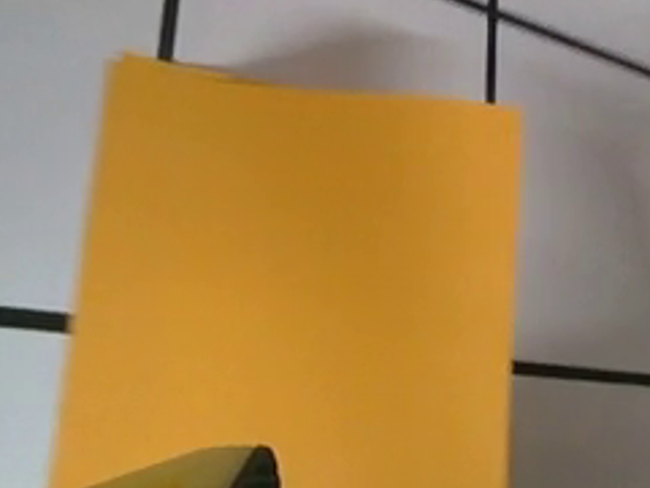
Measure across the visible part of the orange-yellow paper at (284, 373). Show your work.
Actual size ≈ 9.2 cm
Edges: (72, 345), (507, 403)
Size in the image = √((507 - 72)² + (403 - 345)²) = 439 px
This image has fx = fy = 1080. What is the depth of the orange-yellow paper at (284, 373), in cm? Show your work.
Distance = focal length × actual size / size in the image = 1080 × 9.2 / 439 = 22.6 cm
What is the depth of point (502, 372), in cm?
23.8
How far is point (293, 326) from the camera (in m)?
0.229
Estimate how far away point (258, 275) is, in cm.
23.0
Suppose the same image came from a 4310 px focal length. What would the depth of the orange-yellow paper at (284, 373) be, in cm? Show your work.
Distance = focal length × actual size / size in the image = 4310 × 9.2 / 439 = 90.3 cm
